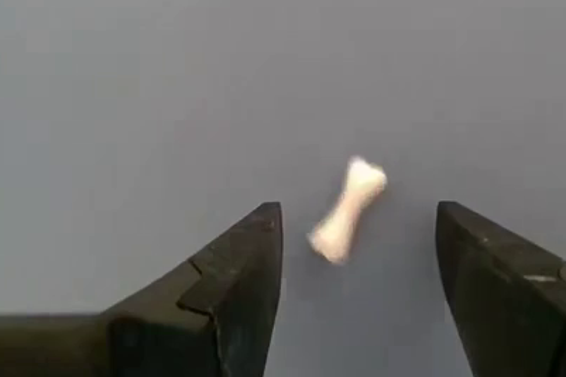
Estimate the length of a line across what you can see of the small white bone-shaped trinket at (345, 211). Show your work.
Physical size ~ 2.7 cm
Opposite edges: (322, 256), (372, 163)
Size in the image = sqrt((372 - 322)**2 + (256 - 163)**2) = 106 px
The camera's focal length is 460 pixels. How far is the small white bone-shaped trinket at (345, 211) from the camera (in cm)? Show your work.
Depth = focal length * physical size / size in the image = 460 * 2.7 / 106 = 11.7 cm
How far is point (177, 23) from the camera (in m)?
0.136
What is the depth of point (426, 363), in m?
0.112
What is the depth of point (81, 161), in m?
0.131
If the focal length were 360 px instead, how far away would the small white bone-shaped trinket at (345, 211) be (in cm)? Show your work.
Depth = focal length * physical size / size in the image = 360 * 2.7 / 106 = 9.2 cm
